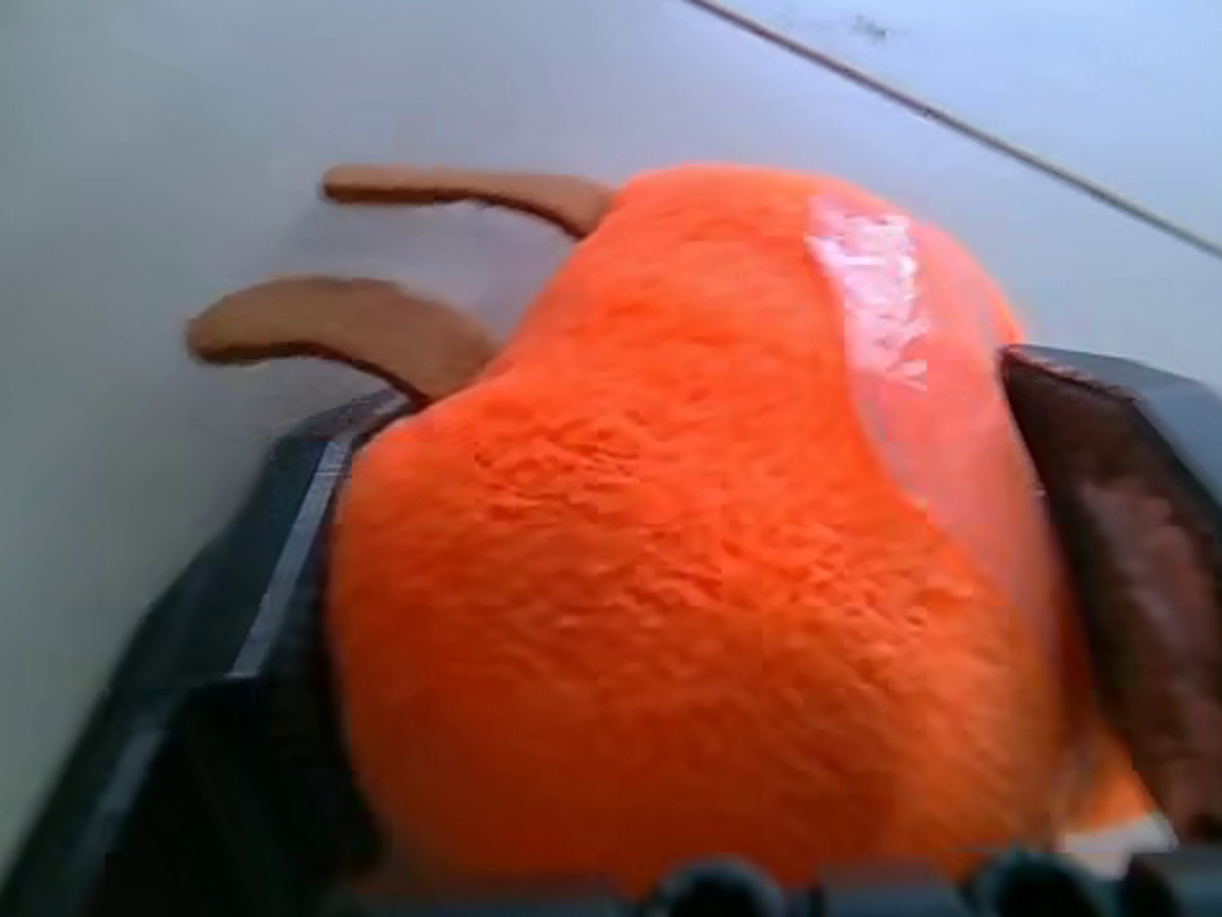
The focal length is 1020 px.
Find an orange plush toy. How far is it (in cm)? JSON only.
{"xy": [697, 581], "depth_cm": 6.6}
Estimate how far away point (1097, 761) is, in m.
0.076
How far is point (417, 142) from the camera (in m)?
0.133
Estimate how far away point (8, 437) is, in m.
0.098
